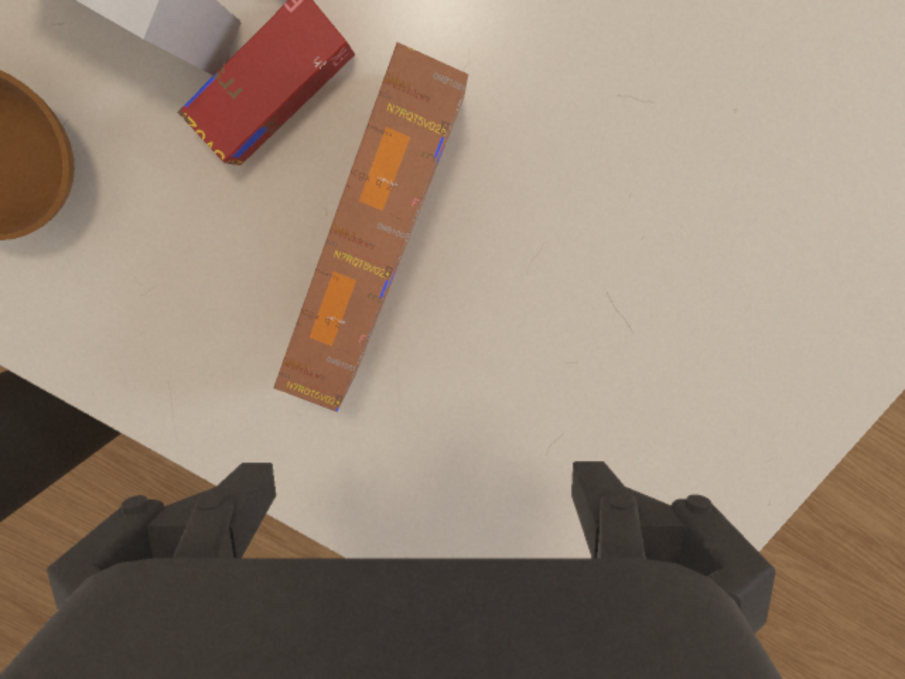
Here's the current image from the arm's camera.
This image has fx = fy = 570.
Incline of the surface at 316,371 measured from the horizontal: 0 deg
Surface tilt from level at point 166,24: 90 deg
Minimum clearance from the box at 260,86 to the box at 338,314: 1.0 inches
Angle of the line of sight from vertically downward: 14 deg
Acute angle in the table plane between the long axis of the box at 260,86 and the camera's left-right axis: 41 deg
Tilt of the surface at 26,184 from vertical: 90 deg
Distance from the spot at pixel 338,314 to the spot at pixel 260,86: 4.5 inches
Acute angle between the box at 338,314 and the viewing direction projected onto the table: 26 deg
